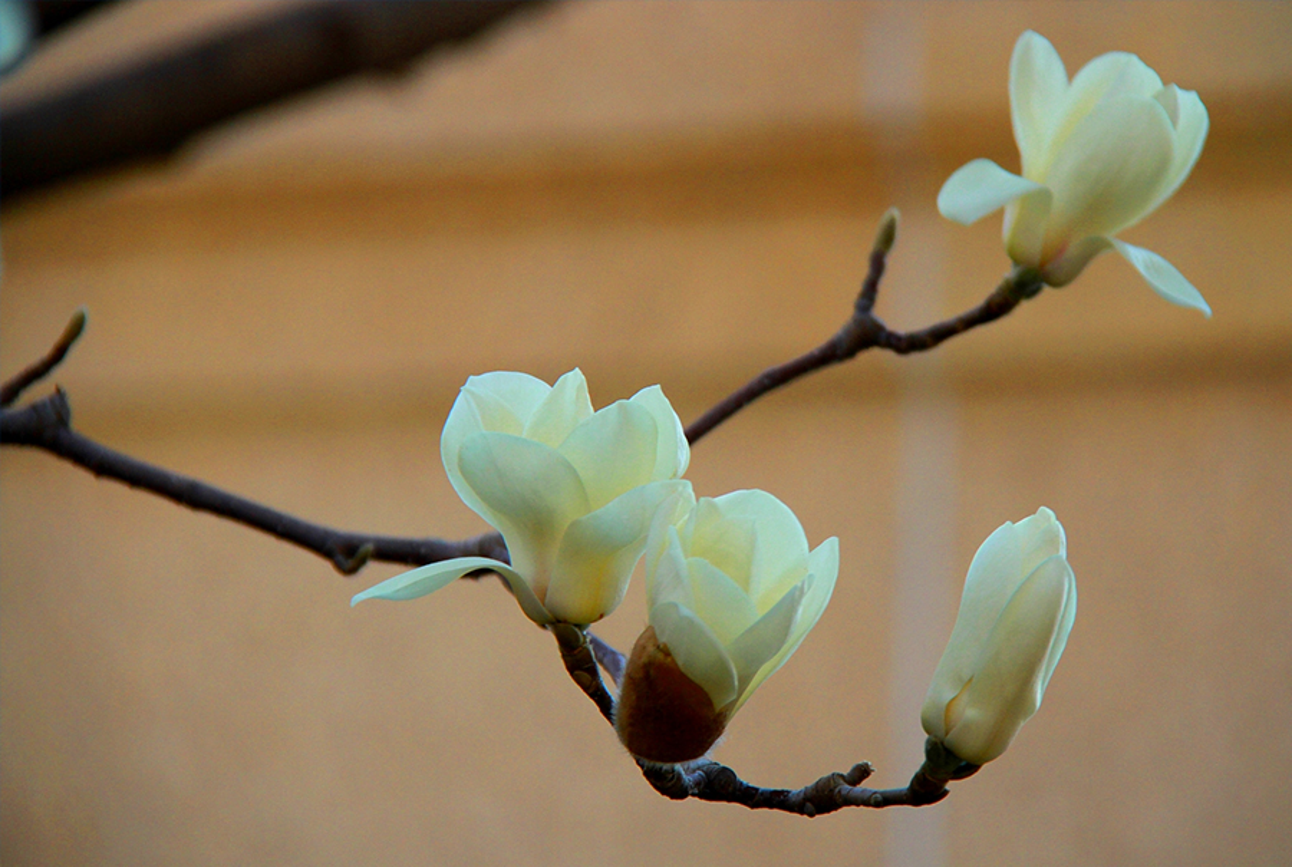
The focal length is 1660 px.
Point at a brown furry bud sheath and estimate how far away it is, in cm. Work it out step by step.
Pixel: (663, 708)
Endpoints: (633, 645), (688, 761)
Apparent span = sqrt((688 - 633)**2 + (761 - 645)**2) = 128 px
Physical span ~ 3.3 cm
Depth = focal length * physical span / apparent span = 1660 * 3.3 / 128 = 42.8 cm
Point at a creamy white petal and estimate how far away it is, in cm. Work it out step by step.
Pixel: (1011, 668)
Endpoints: (966, 760), (1061, 559)
Apparent span = sqrt((1061 - 966)**2 + (760 - 559)**2) = 222 px
Physical span ~ 5.9 cm
Depth = focal length * physical span / apparent span = 1660 * 5.9 / 222 = 44.1 cm
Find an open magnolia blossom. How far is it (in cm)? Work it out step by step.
Pixel: (559, 490)
Endpoints: (352, 602), (673, 412)
Apparent span = sqrt((673 - 352)**2 + (602 - 412)**2) = 373 px
Physical span ~ 9.7 cm
Depth = focal length * physical span / apparent span = 1660 * 9.7 / 373 = 43.2 cm
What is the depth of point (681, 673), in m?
0.422
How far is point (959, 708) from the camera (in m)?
0.455
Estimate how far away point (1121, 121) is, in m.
0.531
